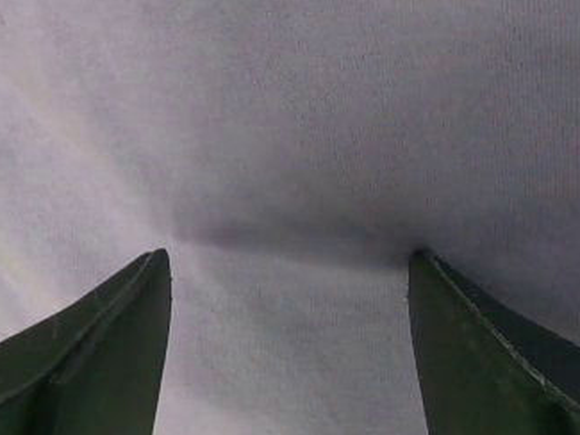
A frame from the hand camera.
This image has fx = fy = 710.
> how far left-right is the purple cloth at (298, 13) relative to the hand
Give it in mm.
right 2
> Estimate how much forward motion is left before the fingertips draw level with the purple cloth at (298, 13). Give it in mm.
16
